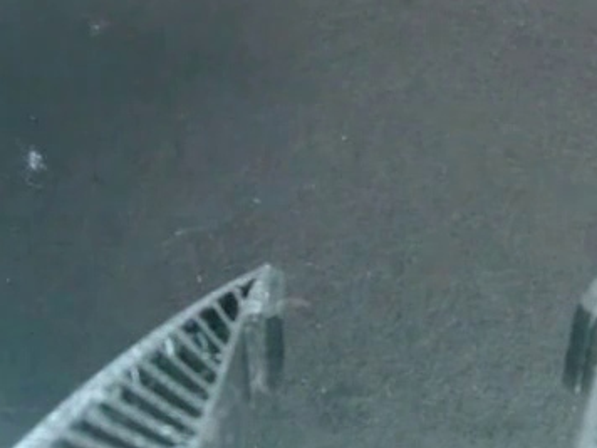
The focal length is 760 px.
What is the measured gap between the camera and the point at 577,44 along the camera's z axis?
29.8cm

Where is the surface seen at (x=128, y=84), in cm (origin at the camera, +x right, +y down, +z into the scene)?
(-6.9, -5.6, 30.5)

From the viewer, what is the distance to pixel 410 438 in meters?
0.273

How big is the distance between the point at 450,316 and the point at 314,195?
68 millimetres

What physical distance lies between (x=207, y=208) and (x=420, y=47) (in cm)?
10.7

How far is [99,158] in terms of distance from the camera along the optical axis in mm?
300

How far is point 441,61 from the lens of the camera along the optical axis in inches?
11.81

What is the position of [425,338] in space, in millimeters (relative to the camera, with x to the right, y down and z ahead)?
(46, 41, 280)

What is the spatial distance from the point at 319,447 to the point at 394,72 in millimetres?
144

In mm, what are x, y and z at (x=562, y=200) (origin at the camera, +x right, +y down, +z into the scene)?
(100, -9, 287)

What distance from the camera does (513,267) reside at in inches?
11.13

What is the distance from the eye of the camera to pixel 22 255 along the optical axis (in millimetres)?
294

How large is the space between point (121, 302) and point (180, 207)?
42mm

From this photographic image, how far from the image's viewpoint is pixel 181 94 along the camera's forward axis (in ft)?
0.995

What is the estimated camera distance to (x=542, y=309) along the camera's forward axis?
0.916 ft

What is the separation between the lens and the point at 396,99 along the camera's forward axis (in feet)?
0.977

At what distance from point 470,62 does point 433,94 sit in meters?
0.020

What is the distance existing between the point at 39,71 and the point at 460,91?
0.170 m
